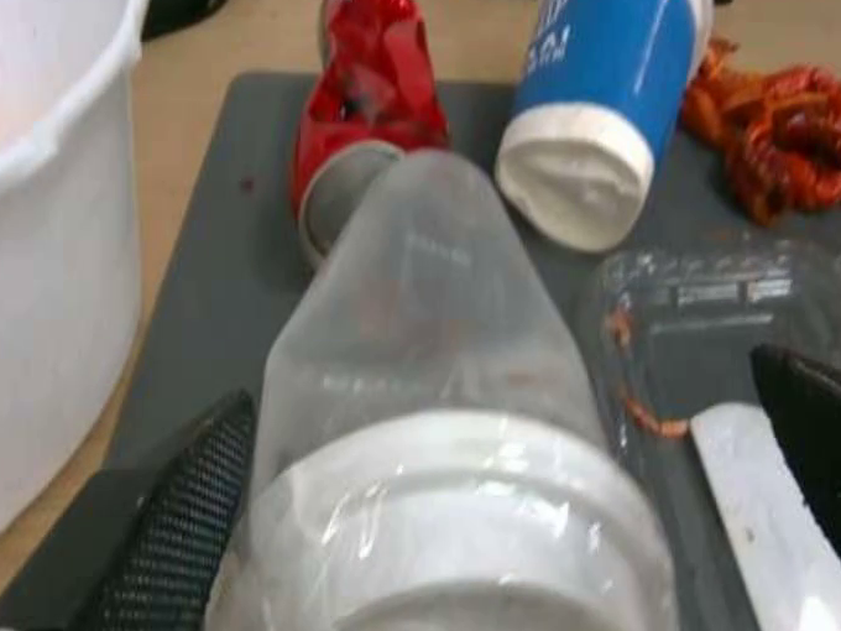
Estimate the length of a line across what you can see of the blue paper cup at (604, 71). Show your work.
Physical span ≈ 7.4 cm
Opposite edges: (527, 53), (686, 92)
Apparent span = √((686 − 527)² + (92 − 53)²) = 164 px
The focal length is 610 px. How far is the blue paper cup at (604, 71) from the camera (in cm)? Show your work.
Distance = focal length × physical span / apparent span = 610 × 7.4 / 164 = 27.5 cm
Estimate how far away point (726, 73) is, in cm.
34.7
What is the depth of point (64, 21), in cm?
22.0
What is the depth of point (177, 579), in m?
0.089
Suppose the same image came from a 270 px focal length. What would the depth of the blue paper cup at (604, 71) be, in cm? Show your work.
Distance = focal length × physical span / apparent span = 270 × 7.4 / 164 = 12.2 cm
